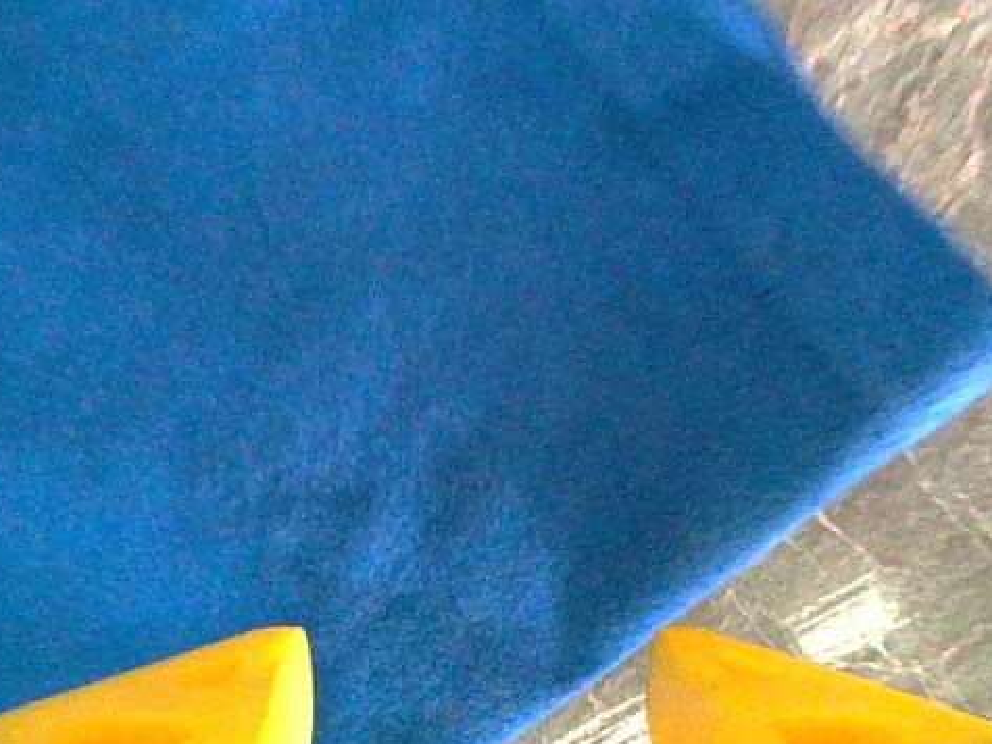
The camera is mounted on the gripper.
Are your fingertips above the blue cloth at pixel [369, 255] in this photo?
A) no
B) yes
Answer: A
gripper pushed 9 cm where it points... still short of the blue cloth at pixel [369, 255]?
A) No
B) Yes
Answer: A
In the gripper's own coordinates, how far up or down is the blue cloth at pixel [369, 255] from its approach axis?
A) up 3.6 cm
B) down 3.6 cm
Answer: A
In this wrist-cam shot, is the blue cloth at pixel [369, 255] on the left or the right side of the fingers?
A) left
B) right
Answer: A
